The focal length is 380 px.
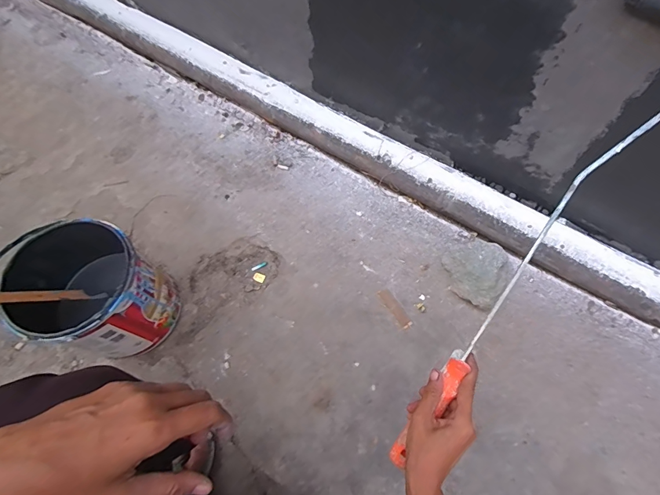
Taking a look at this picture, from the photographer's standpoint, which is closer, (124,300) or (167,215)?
(124,300)

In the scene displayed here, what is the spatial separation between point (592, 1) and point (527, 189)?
344 mm

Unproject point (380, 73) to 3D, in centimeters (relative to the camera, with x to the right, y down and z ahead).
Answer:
(9.4, -31.7, 67.9)

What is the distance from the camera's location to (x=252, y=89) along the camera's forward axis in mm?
849

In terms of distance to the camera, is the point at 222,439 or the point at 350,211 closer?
the point at 222,439

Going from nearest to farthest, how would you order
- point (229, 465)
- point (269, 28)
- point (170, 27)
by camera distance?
point (229, 465) → point (269, 28) → point (170, 27)

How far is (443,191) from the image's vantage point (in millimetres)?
726

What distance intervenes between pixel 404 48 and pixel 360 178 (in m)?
0.294

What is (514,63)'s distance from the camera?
516 mm

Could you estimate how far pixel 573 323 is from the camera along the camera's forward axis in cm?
68.6

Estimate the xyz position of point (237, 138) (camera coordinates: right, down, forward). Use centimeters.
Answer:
(-21.2, -25.3, 89.1)

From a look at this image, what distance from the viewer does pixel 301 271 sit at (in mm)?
755

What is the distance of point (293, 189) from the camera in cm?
83.7

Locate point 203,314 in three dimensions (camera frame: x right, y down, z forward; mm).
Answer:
(-242, 130, 745)

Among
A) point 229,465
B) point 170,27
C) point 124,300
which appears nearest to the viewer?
point 124,300

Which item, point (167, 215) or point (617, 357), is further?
point (167, 215)

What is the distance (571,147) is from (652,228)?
20.2 centimetres

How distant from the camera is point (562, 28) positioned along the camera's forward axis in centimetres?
44.6

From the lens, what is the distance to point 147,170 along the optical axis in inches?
33.63

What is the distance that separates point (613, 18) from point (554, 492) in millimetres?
681

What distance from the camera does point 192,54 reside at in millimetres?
896

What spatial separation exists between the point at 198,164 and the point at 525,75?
672mm

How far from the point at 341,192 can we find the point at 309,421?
461 millimetres
